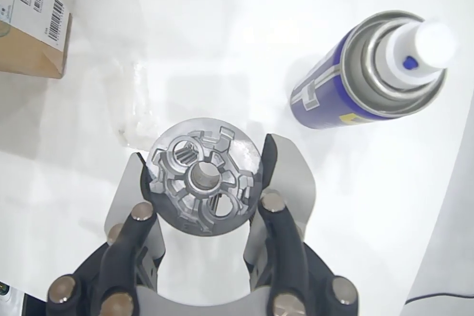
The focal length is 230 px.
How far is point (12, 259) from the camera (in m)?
0.234
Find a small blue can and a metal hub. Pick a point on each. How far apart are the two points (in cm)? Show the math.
Small blue can: pixel (385, 69), depth ≈ 8.3 cm
Metal hub: pixel (204, 166), depth ≈ 10.0 cm
Offset across the image ≈ 7.8 cm
Depth offset = 10.0 - 8.3 = 1.7 cm
Total distance = √(offset across the image² + depth offset²) = √(7.8² + 1.7²) = 8.0 cm
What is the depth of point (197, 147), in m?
0.102
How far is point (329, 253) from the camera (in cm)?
19.2
